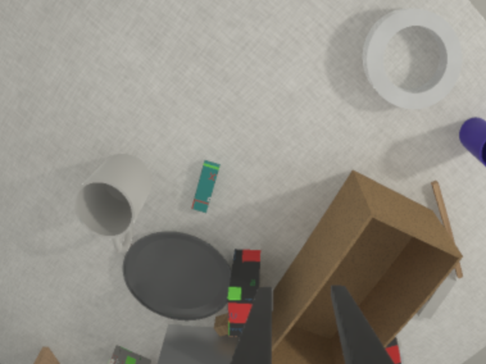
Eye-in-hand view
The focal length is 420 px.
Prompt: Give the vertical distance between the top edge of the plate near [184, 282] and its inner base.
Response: Roughly 0.009 m.

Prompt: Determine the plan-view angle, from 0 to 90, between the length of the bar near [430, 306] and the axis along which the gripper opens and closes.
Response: Roughly 69°.

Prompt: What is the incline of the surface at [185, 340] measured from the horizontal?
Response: Roughly 90°.

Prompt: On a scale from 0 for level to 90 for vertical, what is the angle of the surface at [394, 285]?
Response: Roughly 90°.

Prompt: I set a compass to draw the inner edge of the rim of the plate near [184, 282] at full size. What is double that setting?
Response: Roughly 0.153 m.

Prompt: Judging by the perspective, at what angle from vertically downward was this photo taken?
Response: Roughly 25°.

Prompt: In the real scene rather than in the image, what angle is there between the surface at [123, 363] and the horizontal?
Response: Roughly 90°.

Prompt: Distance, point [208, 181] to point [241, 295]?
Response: Roughly 0.141 m.

